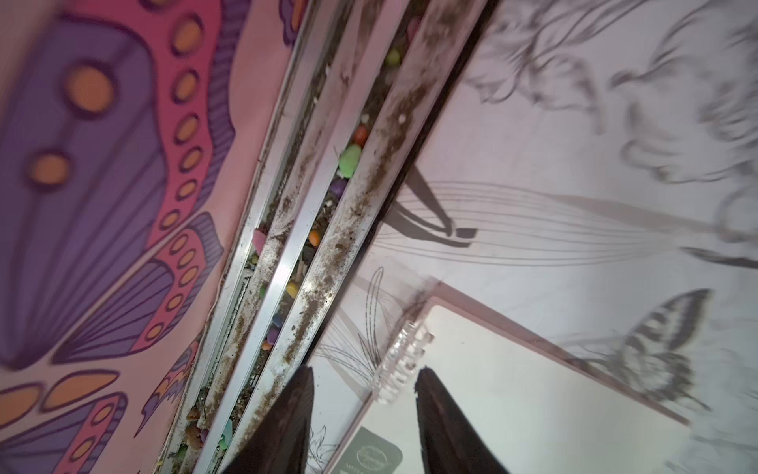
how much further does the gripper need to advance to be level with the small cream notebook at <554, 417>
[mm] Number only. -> 22
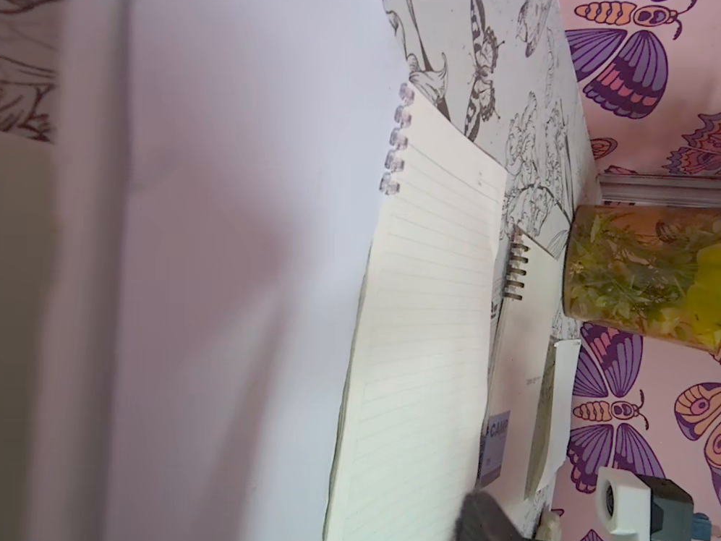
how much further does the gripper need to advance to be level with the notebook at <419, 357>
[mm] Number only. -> 145
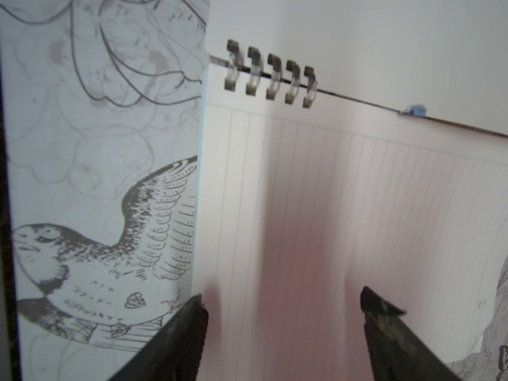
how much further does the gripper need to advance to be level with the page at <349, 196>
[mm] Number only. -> 51
